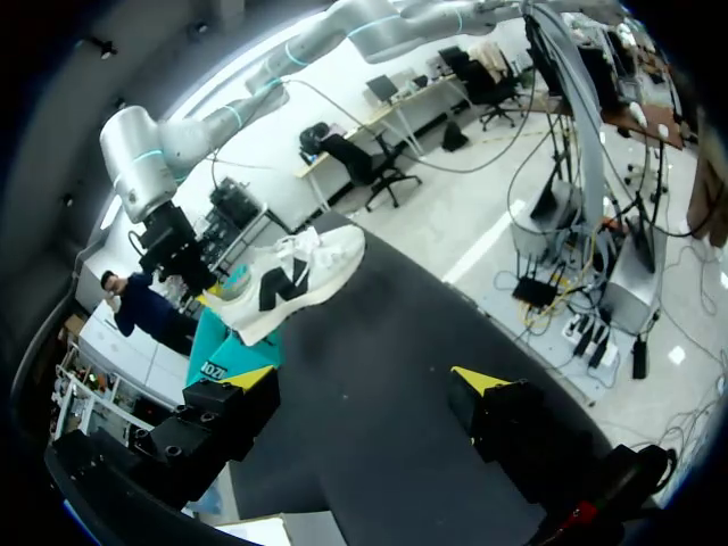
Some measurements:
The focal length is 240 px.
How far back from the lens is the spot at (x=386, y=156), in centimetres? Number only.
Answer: 211.2
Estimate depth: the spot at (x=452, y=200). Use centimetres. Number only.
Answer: 186.8
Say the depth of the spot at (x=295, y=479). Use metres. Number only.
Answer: 0.322
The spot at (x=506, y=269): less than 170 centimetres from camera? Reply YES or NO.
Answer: YES.
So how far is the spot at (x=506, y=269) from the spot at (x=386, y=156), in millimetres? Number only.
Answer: 1616
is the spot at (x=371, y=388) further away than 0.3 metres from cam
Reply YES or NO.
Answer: YES.
